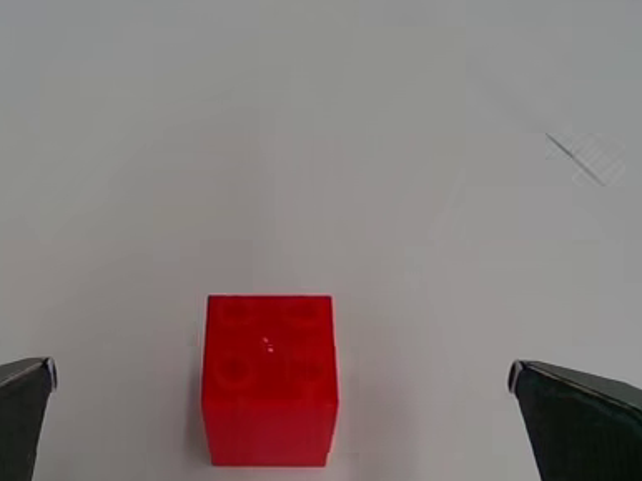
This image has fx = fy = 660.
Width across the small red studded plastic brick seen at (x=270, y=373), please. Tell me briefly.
About 2.9 cm, judging by the image.
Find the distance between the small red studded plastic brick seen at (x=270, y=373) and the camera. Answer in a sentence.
I'd estimate 14.2 cm.
